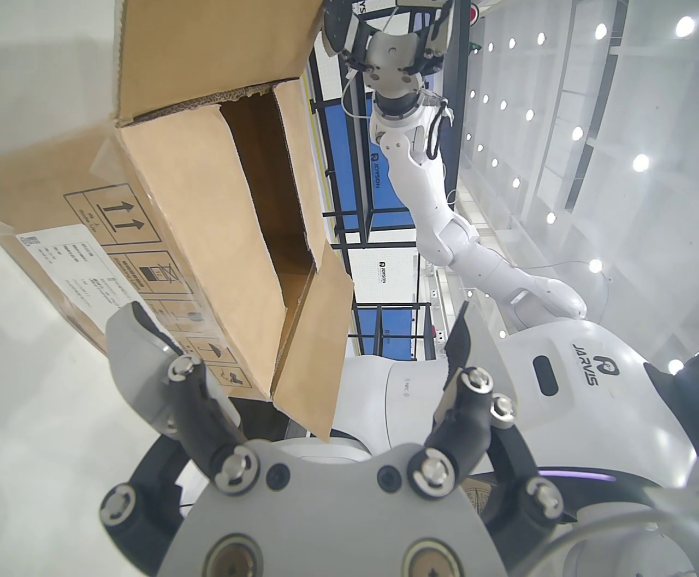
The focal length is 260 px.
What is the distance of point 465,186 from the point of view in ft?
23.394

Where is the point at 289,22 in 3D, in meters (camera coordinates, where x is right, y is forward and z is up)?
(-0.038, 0.210, 0.234)

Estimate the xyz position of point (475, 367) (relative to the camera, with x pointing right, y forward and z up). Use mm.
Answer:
(46, 84, -24)

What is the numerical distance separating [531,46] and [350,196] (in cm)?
593.5

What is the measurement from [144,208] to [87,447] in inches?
9.75

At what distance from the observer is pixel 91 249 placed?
153 mm

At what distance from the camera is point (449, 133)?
0.886m

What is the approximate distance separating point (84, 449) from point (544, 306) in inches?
28.22

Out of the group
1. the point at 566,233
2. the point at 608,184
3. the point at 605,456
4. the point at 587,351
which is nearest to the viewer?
the point at 605,456

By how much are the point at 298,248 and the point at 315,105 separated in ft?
9.374

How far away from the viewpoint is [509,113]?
19.207 ft

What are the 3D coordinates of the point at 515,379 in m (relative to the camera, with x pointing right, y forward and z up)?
(0.294, 0.411, -0.139)

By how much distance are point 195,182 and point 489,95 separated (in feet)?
28.807

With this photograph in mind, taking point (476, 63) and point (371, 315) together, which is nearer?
point (371, 315)

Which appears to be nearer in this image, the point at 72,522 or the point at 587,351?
the point at 72,522

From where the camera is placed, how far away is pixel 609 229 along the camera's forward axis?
417.9cm

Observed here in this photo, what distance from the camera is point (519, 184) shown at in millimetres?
5901

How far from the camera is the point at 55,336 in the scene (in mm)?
207

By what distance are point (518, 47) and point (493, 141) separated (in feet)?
6.441

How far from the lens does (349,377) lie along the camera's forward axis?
0.567 m

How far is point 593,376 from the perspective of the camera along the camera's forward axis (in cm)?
33.9

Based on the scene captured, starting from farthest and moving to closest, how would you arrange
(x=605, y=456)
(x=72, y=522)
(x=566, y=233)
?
(x=566, y=233) → (x=605, y=456) → (x=72, y=522)
